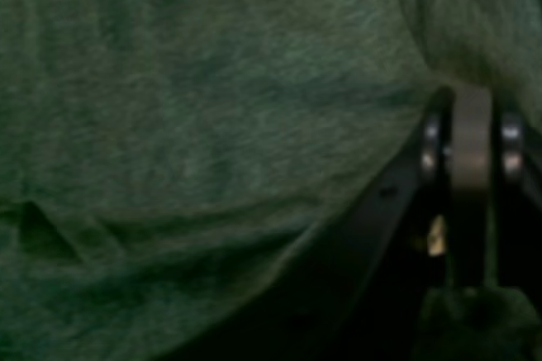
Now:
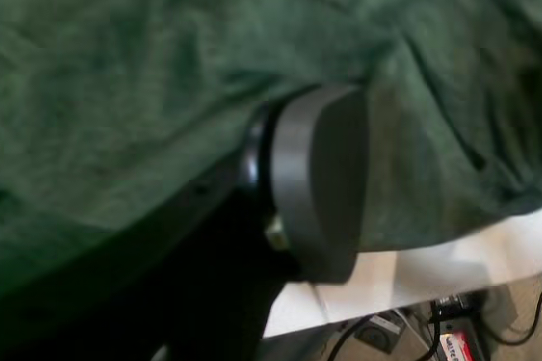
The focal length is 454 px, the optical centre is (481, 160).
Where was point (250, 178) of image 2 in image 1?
on the gripper
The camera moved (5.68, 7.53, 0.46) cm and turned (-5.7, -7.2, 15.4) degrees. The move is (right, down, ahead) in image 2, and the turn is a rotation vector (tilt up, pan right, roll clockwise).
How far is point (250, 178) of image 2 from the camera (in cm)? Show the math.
Same point in image 1: it moves with the camera, so can't triangulate
Depth ≈ 7.5 cm
